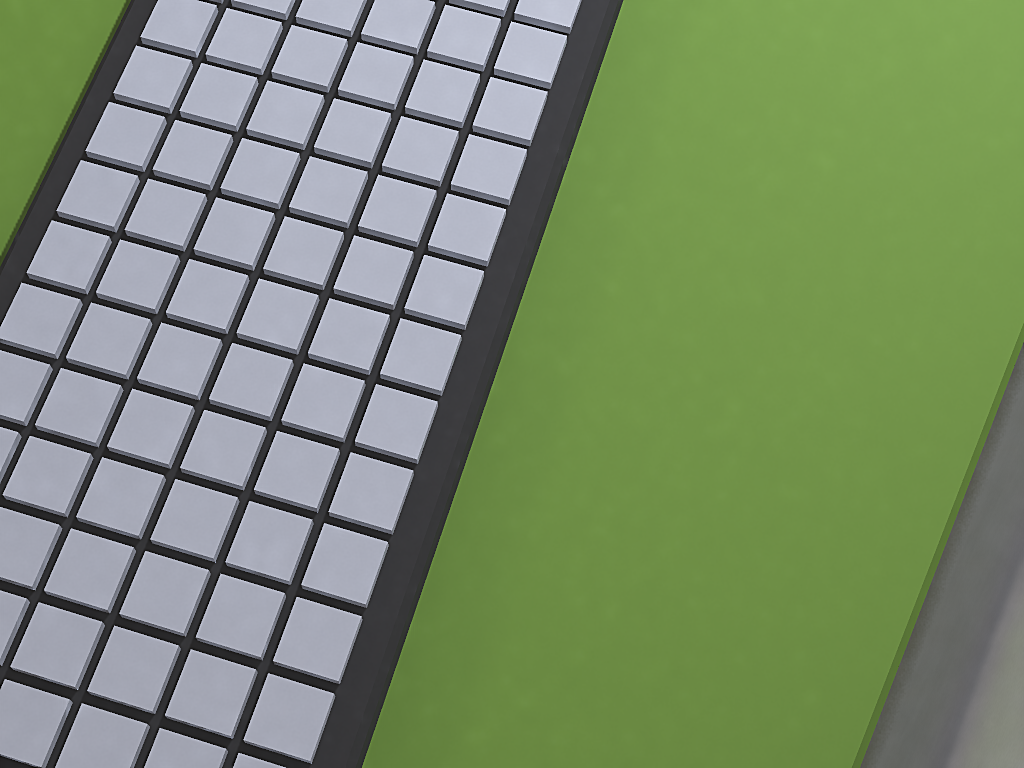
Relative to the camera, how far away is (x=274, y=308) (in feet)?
1.364

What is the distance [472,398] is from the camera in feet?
1.343

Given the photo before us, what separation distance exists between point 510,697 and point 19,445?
0.135 metres

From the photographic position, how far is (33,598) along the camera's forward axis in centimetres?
38.8

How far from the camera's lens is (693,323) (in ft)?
1.423

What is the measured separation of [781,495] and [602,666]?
0.209 feet

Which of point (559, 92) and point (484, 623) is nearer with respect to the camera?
point (484, 623)

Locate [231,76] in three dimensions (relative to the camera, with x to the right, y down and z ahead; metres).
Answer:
(-0.076, -0.083, 0.444)

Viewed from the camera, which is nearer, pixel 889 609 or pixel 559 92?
pixel 889 609

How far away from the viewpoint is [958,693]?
0.430m

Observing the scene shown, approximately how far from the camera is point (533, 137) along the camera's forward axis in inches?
17.34

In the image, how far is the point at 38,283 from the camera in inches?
16.59

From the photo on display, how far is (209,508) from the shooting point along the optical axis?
1.292ft

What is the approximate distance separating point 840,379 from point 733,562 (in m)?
0.058

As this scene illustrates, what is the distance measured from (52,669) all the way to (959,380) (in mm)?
237

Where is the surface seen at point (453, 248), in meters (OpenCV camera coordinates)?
(-0.015, -0.035, 0.423)

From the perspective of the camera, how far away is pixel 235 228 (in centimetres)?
42.5

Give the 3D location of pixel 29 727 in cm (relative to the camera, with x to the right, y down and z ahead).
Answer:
(-10.9, 7.8, 37.2)

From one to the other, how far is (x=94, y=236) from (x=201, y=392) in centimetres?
5.3

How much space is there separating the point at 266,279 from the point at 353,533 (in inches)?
2.91
